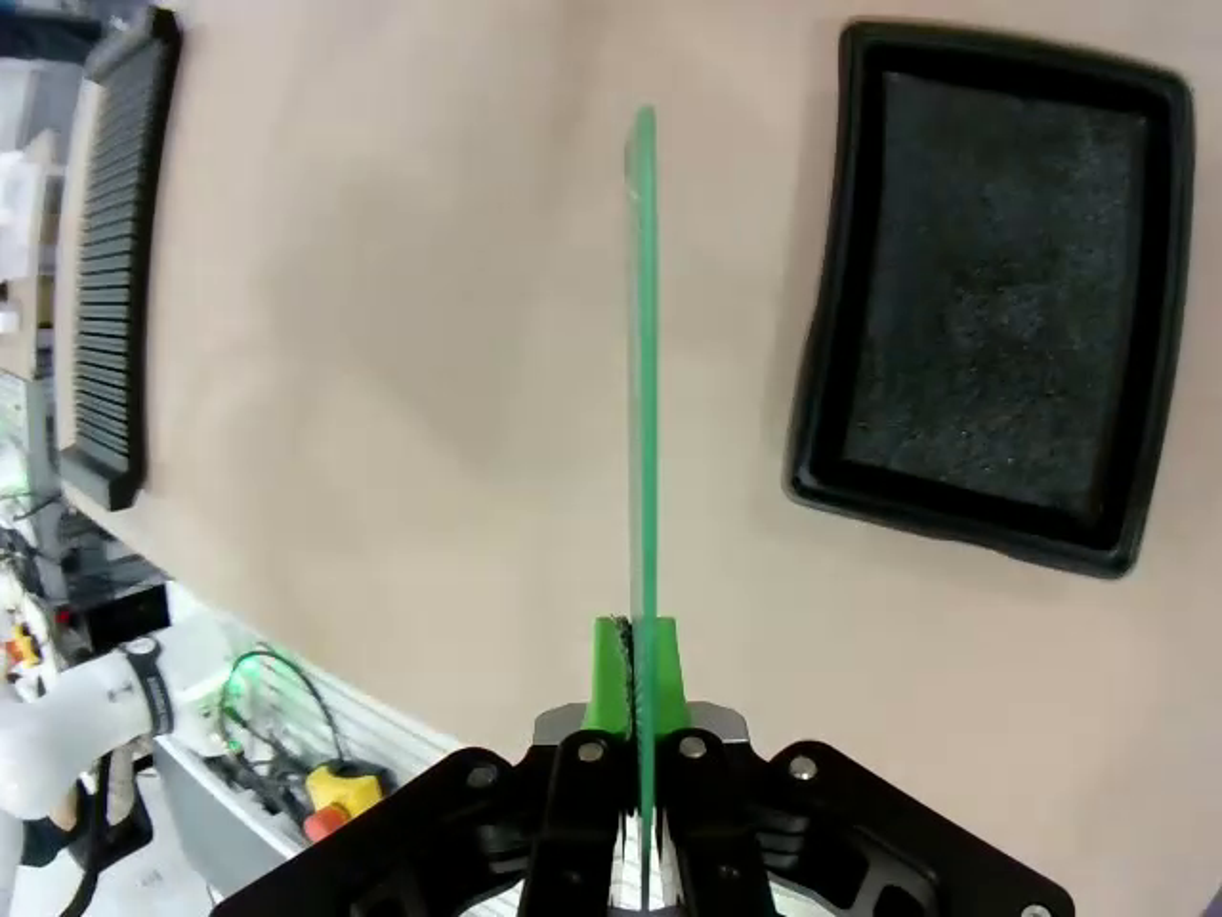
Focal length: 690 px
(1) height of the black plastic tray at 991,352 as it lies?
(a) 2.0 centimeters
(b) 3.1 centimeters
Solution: b
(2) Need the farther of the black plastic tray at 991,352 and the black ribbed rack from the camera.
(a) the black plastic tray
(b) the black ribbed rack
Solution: b
